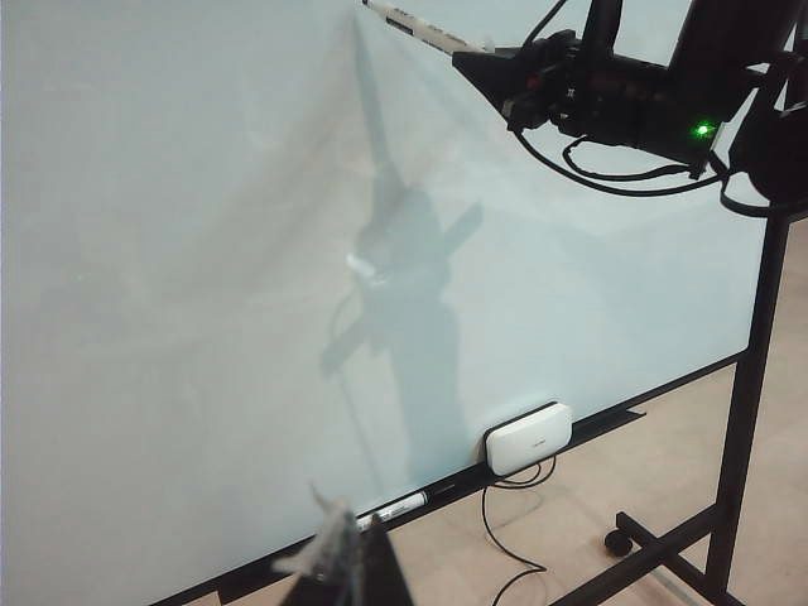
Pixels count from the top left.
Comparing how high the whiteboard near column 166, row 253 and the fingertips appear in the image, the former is higher.
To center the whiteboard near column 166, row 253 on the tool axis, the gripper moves 20.5 centimeters to the left and 11.8 centimeters down.
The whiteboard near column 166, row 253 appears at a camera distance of 48.6 centimeters.
